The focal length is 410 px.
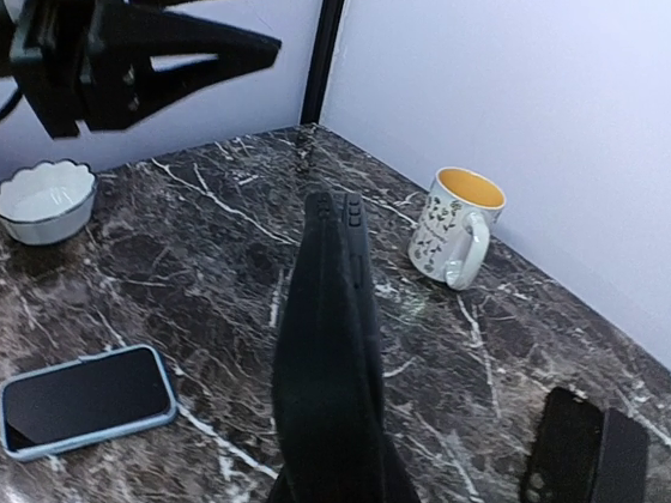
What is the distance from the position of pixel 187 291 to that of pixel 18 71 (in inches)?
12.60

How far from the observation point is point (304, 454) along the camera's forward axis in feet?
0.169

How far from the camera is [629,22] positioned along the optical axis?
0.375 metres

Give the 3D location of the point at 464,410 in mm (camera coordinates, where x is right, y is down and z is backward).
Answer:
(121, 150, -356)

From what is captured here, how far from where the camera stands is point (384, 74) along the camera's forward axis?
2.250ft

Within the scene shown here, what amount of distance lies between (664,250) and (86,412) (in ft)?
2.238

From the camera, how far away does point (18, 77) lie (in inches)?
4.07

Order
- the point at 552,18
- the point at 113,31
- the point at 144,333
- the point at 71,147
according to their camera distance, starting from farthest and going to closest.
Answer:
1. the point at 71,147
2. the point at 552,18
3. the point at 144,333
4. the point at 113,31

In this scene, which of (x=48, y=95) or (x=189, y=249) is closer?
(x=48, y=95)

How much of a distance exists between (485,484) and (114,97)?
375mm

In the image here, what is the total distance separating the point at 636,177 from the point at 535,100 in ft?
0.601

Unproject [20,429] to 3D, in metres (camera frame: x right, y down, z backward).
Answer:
(-0.244, 0.139, -0.234)

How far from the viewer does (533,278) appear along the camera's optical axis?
0.542m

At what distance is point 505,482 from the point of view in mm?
300

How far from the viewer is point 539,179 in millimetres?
552

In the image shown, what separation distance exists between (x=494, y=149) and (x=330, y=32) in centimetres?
39.1

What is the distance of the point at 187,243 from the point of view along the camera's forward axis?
0.455 meters

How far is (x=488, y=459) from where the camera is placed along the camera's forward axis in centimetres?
31.7

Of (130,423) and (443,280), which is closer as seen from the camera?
(130,423)

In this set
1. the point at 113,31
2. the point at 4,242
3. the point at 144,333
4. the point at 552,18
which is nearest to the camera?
the point at 113,31

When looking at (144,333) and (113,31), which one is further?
(144,333)

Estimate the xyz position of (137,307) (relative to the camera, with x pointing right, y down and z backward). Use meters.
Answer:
(-0.195, 0.055, -0.370)

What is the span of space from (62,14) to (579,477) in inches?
18.99
